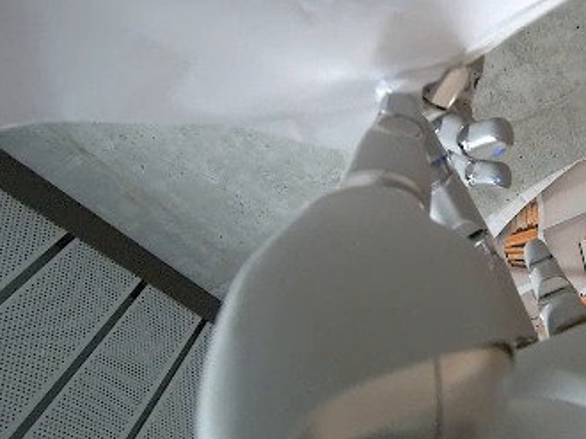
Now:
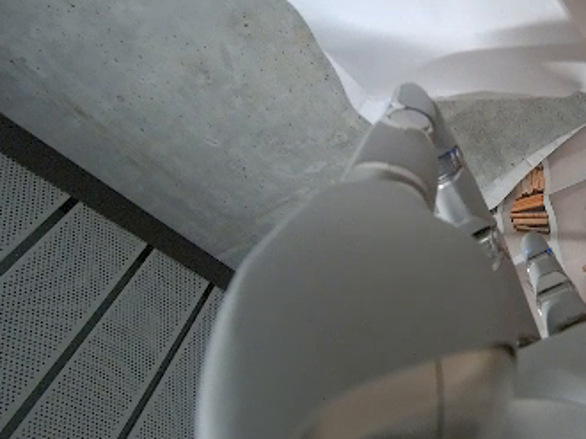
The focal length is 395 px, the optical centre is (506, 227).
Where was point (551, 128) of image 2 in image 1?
[545, 164]
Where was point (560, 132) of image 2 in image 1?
[554, 168]
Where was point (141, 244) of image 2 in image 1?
[135, 279]
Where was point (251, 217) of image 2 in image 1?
[247, 252]
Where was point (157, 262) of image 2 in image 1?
[150, 297]
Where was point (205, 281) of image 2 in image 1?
[198, 317]
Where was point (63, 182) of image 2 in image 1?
[61, 218]
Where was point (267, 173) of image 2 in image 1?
[264, 208]
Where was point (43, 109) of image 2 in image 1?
[46, 147]
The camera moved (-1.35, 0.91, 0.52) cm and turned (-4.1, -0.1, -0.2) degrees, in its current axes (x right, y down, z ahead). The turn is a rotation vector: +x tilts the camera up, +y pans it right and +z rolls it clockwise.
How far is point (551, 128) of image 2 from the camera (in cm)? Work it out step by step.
Match in image 1: (545, 164)
Lens distortion: small, but non-square pixels can throw off triangulation
Depth ~ 104.0 cm
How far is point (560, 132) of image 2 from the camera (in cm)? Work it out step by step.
Match in image 1: (554, 168)
Lens distortion: small, but non-square pixels can throw off triangulation
Depth ~ 104.5 cm
